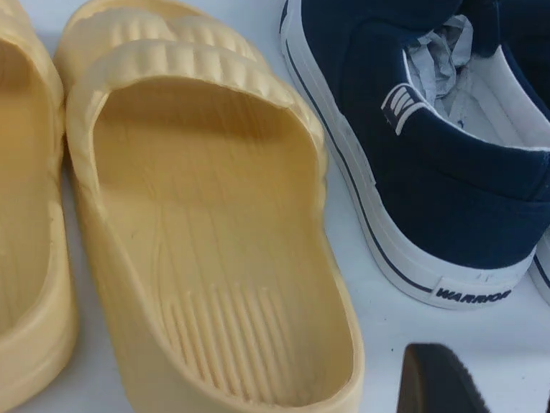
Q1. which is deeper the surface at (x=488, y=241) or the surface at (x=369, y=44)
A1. surface at (x=369, y=44)

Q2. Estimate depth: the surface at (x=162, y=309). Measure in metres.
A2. 0.217

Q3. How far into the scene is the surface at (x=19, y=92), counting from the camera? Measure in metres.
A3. 0.262

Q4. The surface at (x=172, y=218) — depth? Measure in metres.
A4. 0.249

